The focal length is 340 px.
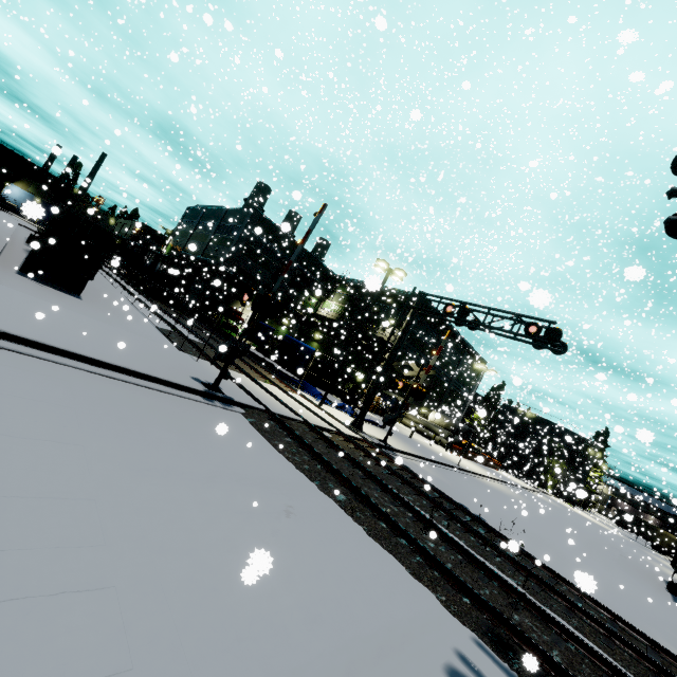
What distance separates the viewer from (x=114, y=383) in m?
8.53

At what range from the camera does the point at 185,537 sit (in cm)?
452

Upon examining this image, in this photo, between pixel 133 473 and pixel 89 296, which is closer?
pixel 133 473

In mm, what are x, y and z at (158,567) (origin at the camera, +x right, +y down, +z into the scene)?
(-2049, 2602, 3846)

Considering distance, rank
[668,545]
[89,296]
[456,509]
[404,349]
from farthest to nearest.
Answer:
[668,545] → [404,349] → [89,296] → [456,509]

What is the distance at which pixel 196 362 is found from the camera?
48.7 ft

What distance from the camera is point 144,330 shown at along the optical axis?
17.2 metres

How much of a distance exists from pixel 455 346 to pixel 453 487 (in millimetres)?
33198

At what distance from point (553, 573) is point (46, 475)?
1389 centimetres

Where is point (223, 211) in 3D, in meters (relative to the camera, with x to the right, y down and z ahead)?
(-15.82, -17.57, 46.66)

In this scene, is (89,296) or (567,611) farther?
(89,296)

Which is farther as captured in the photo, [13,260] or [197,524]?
[13,260]

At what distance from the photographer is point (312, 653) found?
378 cm

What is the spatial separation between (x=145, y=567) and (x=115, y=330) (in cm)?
1156

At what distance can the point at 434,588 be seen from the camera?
6.54m

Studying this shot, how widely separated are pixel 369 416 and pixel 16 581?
30.6 m

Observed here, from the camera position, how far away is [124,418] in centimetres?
696

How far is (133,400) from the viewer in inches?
319

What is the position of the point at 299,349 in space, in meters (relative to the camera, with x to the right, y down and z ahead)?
(-2.89, 0.83, 25.33)

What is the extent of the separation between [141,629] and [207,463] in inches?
152

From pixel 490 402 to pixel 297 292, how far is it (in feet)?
163

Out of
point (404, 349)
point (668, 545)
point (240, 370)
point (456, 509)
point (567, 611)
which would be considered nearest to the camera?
point (567, 611)

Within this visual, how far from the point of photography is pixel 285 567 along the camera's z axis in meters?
4.98
